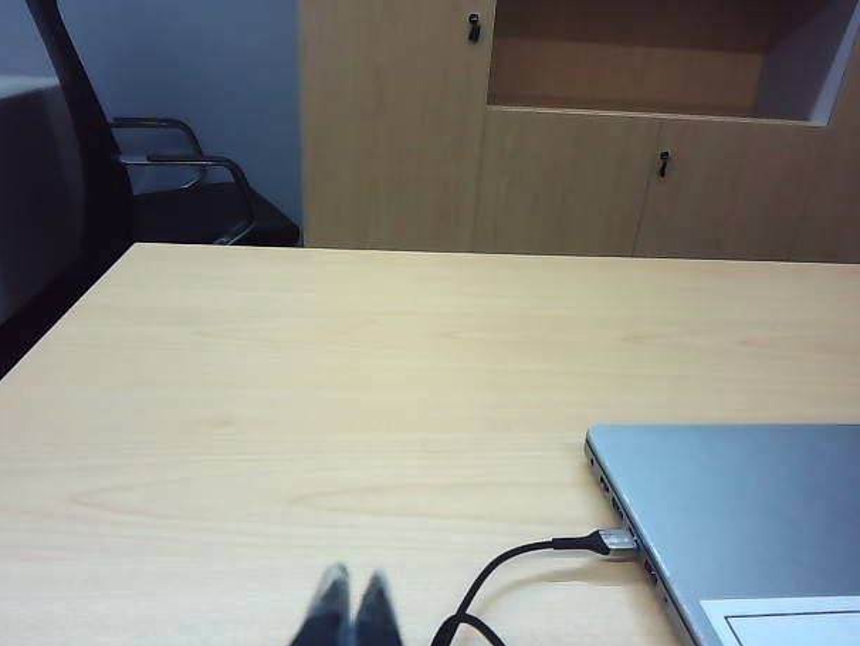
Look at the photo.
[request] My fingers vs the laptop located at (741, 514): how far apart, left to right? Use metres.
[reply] 0.170 m right
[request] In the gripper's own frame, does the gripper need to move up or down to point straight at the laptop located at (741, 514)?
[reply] down
